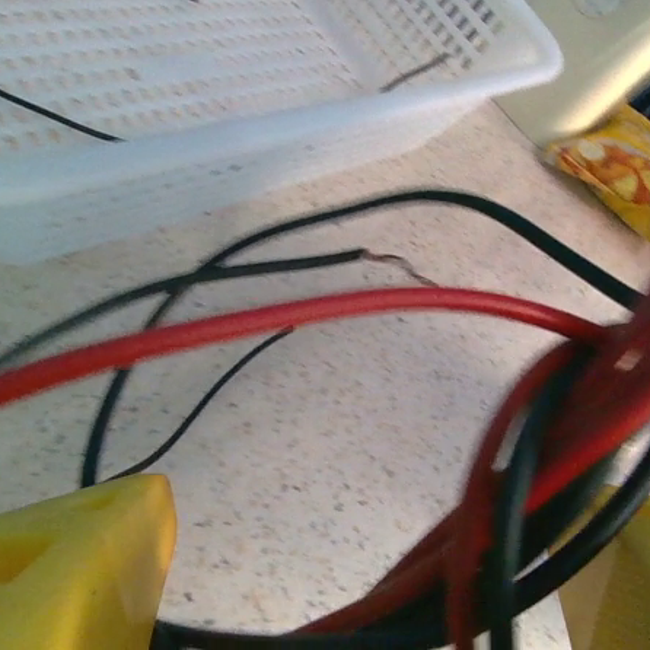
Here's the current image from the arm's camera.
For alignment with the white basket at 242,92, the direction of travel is left.
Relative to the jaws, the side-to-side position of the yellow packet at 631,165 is 214 mm to the right.
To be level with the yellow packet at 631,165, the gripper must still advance 383 mm.
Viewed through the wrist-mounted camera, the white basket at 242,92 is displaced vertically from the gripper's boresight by 29 mm up.
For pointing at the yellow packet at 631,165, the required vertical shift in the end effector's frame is down.
